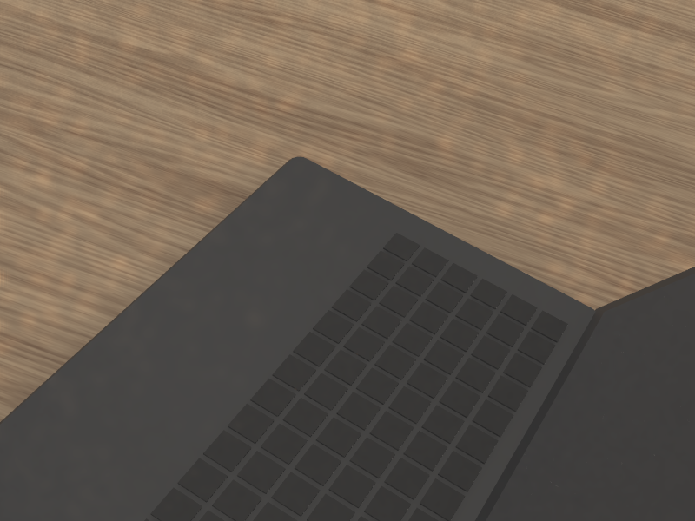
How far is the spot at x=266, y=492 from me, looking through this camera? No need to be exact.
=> 445 mm
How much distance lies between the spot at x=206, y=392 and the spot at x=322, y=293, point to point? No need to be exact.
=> 92 mm
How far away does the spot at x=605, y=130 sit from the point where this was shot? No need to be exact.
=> 702 mm
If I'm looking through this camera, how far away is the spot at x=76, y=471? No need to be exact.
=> 439 mm
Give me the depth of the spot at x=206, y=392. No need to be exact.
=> 479 mm
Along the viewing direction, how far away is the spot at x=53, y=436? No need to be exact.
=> 449 mm
